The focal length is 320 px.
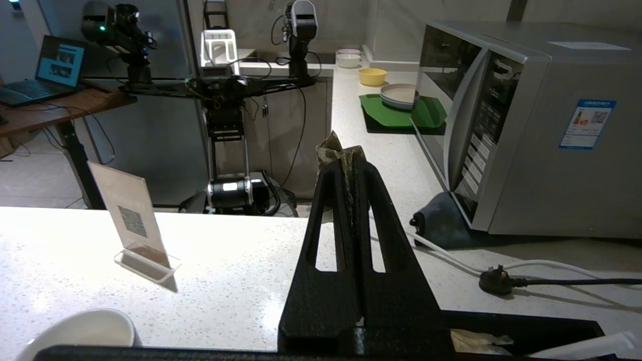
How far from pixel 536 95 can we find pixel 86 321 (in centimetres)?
55.7

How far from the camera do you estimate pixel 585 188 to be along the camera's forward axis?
44.4 centimetres

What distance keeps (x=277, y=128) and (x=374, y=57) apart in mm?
558

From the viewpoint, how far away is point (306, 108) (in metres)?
1.508

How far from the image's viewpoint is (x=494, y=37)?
1.685ft

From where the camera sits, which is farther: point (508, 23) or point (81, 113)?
point (81, 113)

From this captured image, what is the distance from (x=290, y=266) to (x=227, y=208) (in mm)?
957

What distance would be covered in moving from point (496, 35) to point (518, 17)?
0.652m

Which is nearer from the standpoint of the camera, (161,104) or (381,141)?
(381,141)

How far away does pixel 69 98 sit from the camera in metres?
1.228

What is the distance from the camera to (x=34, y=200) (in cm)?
198.4

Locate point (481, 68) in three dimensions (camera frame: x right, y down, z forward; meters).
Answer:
(0.243, -0.173, 0.477)

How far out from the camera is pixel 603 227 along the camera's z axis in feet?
1.562

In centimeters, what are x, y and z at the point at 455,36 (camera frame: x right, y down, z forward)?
(25.5, -27.7, 59.9)

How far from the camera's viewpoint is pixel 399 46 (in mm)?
1395

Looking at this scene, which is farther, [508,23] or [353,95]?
[353,95]

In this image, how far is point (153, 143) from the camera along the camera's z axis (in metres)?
1.571
